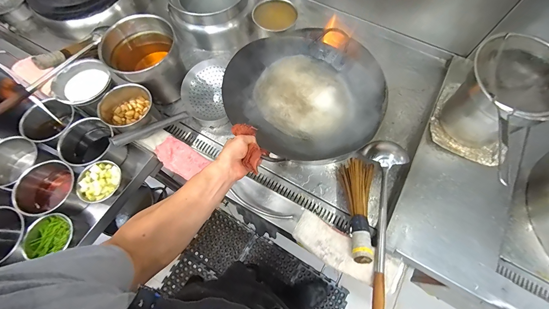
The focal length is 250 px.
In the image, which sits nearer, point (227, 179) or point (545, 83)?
point (227, 179)

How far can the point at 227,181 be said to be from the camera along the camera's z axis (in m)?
0.489

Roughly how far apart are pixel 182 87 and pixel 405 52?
34.66 inches

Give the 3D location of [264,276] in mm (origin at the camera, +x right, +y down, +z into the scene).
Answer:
(-55, 667, 1363)

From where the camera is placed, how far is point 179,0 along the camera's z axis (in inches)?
42.08

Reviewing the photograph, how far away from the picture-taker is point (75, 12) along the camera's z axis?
1.015 m

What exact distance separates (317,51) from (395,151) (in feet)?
1.340

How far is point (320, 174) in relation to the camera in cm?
83.6

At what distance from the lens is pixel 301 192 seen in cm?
82.2

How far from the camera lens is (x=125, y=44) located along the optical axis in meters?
0.857

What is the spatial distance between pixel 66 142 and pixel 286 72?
2.342ft

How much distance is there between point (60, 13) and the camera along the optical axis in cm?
99.1

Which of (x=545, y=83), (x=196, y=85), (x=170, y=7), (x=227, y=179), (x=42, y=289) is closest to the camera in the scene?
(x=42, y=289)

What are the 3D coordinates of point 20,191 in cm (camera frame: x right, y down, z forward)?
(-71.0, 10.4, 69.7)

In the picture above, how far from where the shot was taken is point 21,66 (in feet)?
2.865

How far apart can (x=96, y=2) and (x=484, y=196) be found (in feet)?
5.187

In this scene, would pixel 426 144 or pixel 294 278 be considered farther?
pixel 294 278

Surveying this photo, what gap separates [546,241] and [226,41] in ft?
4.401

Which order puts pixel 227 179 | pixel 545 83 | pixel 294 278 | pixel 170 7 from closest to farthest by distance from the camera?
1. pixel 227 179
2. pixel 545 83
3. pixel 170 7
4. pixel 294 278

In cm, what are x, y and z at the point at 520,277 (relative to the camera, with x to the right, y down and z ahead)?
(66.6, 33.3, 67.4)

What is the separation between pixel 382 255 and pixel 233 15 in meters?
1.001

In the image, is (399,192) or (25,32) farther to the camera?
(25,32)

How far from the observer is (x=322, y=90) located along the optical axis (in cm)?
77.8
